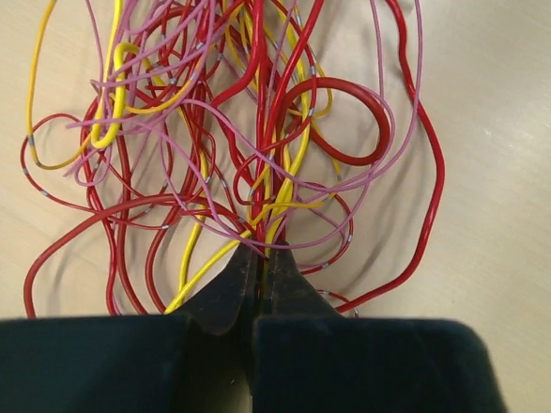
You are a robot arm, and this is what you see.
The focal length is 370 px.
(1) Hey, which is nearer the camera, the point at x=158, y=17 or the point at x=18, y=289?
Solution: The point at x=158, y=17.
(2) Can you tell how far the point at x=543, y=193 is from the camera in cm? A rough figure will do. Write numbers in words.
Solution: Thirteen centimetres.
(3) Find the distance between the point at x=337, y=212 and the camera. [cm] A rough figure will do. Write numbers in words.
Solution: Fifteen centimetres.
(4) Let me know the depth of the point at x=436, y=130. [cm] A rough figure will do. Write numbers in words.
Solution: Fourteen centimetres.
